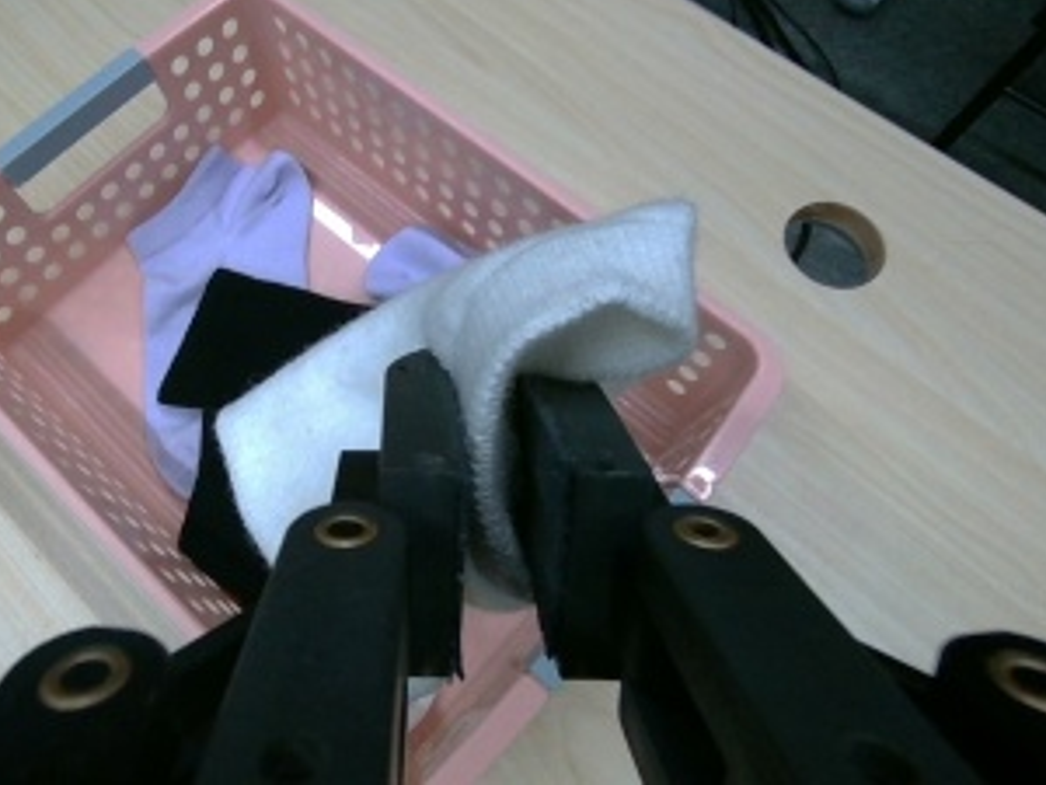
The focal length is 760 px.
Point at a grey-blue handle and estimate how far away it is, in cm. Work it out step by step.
Position in the image: (74, 116)
Endpoints: (4, 172), (145, 59)
Apparent span = √((145 - 4)² + (172 - 59)²) = 181 px
Real span ≈ 7.7 cm
Distance from the camera = focal length · real span / apparent span = 760 · 7.7 / 181 = 32.3 cm
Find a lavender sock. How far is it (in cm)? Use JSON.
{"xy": [221, 232], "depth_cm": 38.2}
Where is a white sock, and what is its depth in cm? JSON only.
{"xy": [552, 319], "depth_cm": 9.0}
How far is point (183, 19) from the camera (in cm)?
33.7
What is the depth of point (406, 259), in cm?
35.7
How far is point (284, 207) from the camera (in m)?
0.39
